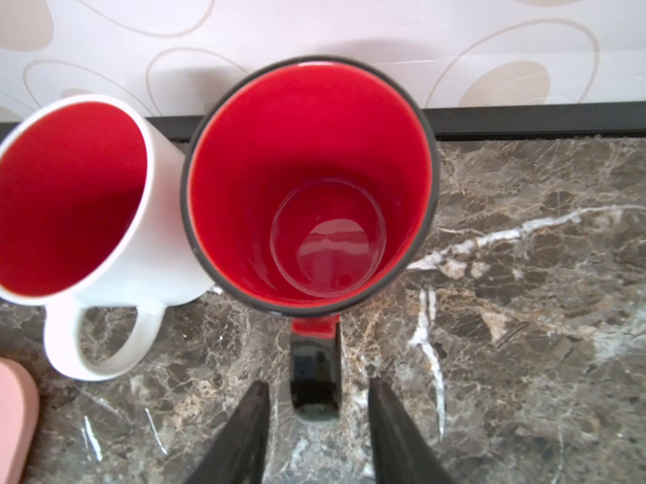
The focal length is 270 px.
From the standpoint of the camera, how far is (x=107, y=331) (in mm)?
179

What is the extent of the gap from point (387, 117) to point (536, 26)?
0.13 m

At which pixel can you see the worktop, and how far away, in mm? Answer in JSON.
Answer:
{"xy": [561, 293], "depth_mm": 151}

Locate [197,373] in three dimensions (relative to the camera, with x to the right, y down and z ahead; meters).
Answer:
(-0.077, 0.075, 0.166)

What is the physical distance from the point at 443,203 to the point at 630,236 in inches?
3.90

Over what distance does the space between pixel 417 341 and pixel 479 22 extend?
0.566 ft

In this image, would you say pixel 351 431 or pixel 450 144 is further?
pixel 450 144

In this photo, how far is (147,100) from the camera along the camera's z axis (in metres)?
0.22

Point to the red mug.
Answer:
(309, 189)

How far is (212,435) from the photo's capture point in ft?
0.52

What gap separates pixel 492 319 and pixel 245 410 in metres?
0.14

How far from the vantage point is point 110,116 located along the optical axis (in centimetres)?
12.0

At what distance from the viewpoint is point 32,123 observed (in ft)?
0.39

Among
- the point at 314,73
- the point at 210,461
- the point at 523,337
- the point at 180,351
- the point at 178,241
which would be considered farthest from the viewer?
the point at 180,351

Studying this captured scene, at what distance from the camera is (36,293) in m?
0.10

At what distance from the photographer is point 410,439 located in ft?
0.22

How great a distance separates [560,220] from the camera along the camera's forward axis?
0.16m

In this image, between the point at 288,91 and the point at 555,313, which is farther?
the point at 555,313

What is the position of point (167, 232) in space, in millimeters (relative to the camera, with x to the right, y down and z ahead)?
(-66, -4, 114)

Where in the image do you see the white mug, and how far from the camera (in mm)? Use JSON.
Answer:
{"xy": [61, 197], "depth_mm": 134}
